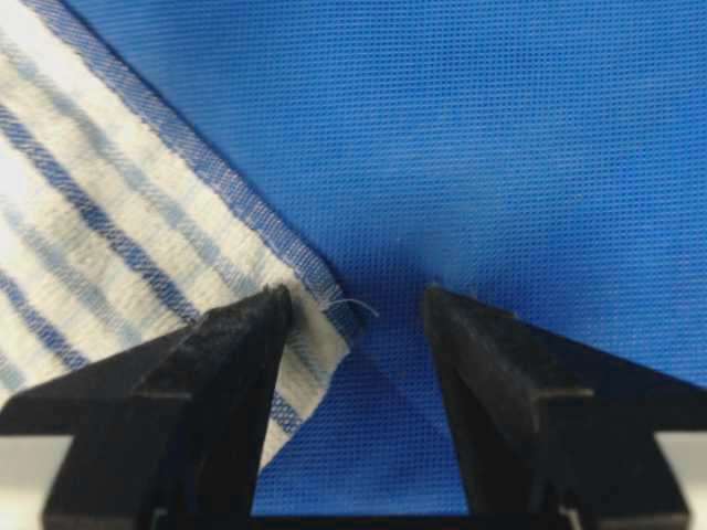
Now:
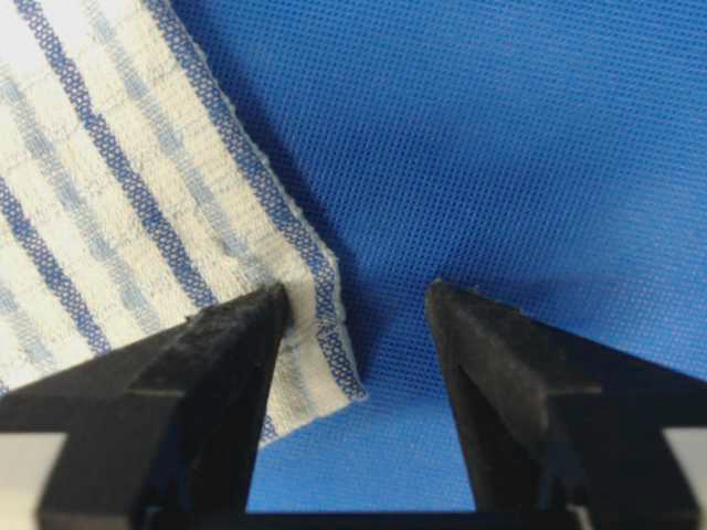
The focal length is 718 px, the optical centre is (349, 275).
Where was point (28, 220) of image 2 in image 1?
out of view
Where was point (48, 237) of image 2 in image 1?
out of view
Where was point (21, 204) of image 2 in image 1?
out of view
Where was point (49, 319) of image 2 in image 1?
out of view
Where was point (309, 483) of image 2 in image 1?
out of view
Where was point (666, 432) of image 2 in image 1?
on the gripper
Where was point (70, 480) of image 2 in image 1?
on the gripper
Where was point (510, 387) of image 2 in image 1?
on the gripper
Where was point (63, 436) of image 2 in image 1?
on the gripper
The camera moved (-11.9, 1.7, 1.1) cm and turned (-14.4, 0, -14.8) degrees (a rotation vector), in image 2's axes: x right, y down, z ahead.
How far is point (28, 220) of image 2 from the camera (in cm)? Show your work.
Same point in image 1: out of view, so can't triangulate
Depth ≈ 16.2 cm
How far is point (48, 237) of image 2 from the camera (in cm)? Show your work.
Same point in image 1: out of view, so can't triangulate
Depth ≈ 16.3 cm
